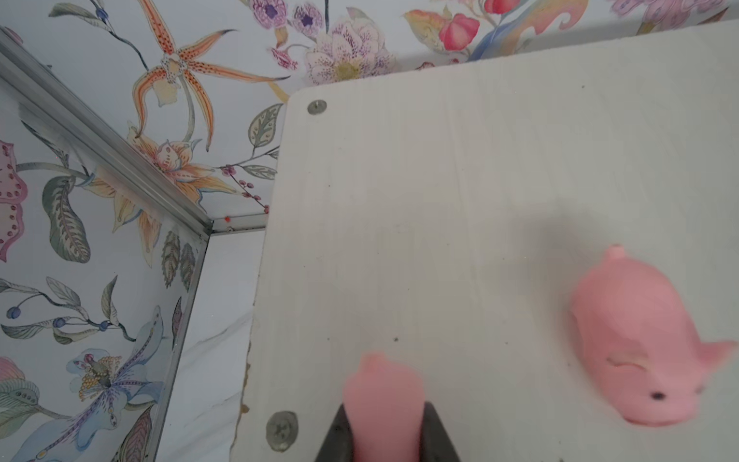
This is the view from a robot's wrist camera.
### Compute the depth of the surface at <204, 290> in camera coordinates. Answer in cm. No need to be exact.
57 cm

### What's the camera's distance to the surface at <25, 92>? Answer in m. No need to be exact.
0.39 m

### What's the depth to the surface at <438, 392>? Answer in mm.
115 mm

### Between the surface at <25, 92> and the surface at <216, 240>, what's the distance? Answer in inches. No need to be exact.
12 in

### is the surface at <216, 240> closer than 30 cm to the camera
no

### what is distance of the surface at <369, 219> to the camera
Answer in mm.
157 mm

